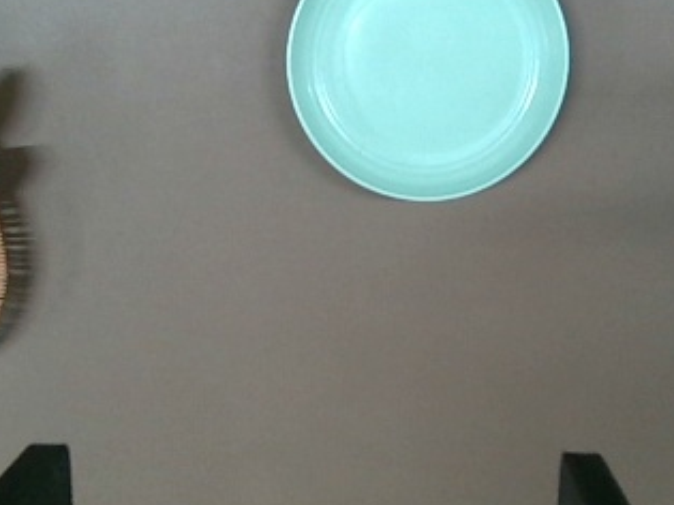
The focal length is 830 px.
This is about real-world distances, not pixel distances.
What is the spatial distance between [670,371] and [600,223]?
0.136 metres

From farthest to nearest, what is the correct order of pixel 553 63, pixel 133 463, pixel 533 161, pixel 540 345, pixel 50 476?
1. pixel 133 463
2. pixel 540 345
3. pixel 533 161
4. pixel 553 63
5. pixel 50 476

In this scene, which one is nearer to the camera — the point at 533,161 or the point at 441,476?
the point at 533,161

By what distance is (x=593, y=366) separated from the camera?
659mm

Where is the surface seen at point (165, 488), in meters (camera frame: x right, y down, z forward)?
(-0.142, 0.196, 0.713)

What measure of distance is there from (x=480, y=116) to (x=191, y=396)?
0.322 metres

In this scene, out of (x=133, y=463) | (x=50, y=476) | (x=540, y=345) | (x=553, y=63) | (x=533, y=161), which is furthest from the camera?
(x=133, y=463)

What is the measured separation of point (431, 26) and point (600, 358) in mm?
292

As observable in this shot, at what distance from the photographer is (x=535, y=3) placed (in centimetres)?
56.8

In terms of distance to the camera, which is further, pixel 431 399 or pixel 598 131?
pixel 431 399

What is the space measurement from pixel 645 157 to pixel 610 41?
9.1 centimetres

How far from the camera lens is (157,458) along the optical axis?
70.6cm

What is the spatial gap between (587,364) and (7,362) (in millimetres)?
466

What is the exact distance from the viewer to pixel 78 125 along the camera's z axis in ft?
2.065

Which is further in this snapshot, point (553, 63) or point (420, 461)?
point (420, 461)

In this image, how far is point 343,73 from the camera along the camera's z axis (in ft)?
1.960

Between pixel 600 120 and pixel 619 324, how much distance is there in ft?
0.531

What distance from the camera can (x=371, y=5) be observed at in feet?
1.914

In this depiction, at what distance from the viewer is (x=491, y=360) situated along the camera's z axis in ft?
2.175

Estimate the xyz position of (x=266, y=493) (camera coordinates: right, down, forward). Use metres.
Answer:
(-0.058, 0.199, 0.709)

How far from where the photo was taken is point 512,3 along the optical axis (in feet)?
1.887

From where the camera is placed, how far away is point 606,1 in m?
0.579

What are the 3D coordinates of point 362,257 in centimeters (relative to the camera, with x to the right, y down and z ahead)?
(2.1, 0.3, 64.6)
